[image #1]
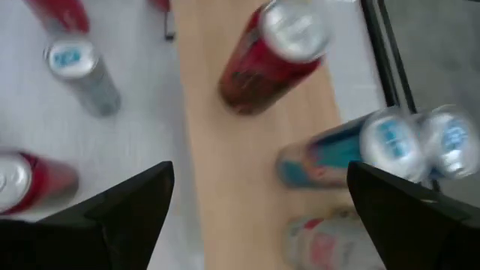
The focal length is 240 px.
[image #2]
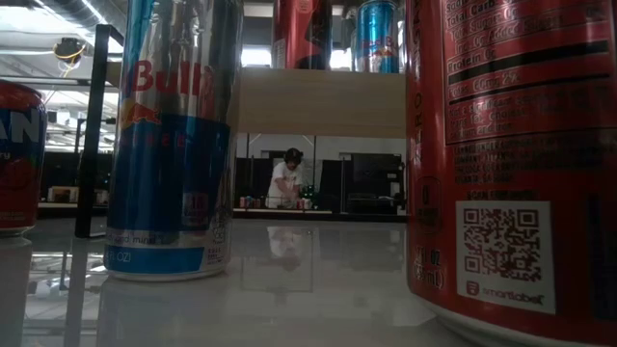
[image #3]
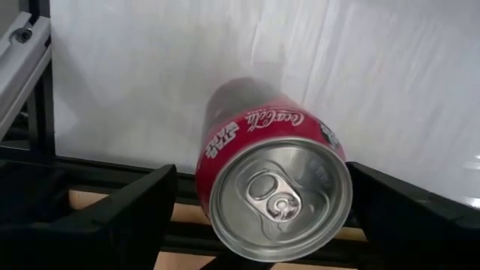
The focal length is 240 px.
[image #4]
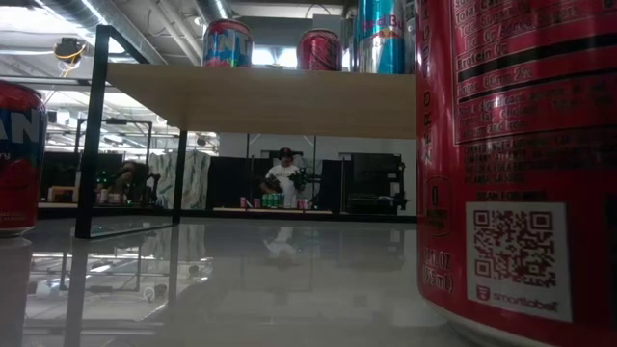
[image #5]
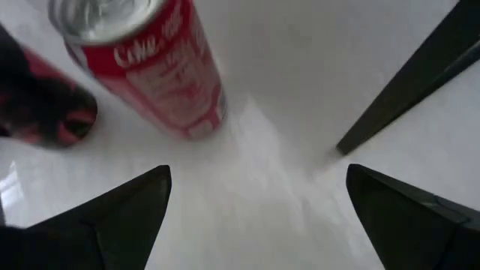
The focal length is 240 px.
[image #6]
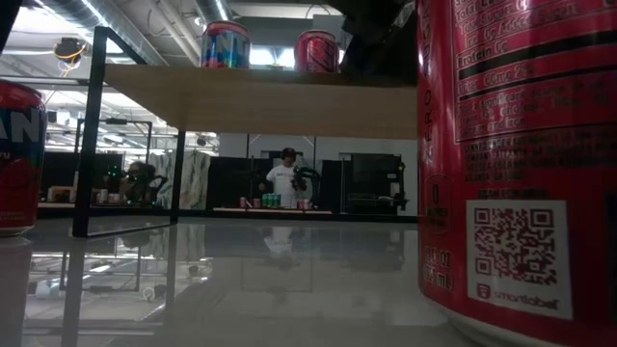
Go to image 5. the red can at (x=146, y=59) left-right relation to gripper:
left
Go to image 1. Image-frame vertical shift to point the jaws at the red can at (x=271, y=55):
up
